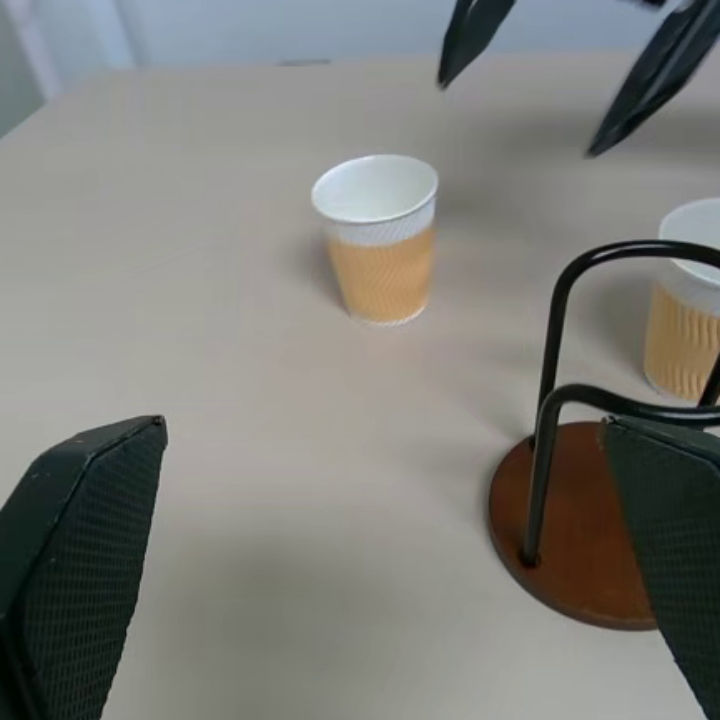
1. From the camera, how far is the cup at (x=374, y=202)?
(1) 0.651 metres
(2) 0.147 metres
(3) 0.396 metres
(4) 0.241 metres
(3) 0.396 metres
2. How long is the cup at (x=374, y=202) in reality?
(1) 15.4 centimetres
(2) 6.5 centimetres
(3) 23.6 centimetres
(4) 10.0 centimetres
(4) 10.0 centimetres
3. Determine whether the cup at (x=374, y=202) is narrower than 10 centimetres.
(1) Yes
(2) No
(1) Yes
